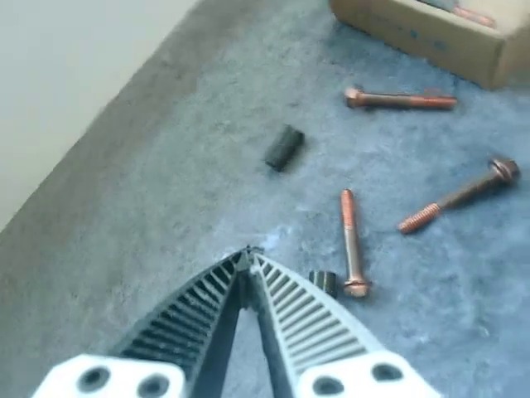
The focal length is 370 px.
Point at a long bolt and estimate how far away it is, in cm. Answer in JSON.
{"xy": [356, 286], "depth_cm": 23.0}
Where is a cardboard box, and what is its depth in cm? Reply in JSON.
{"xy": [486, 55], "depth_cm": 22.5}
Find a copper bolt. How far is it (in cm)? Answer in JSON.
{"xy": [356, 97], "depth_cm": 27.6}
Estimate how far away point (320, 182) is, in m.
0.28
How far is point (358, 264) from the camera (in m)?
0.24
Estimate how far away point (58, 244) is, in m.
0.39
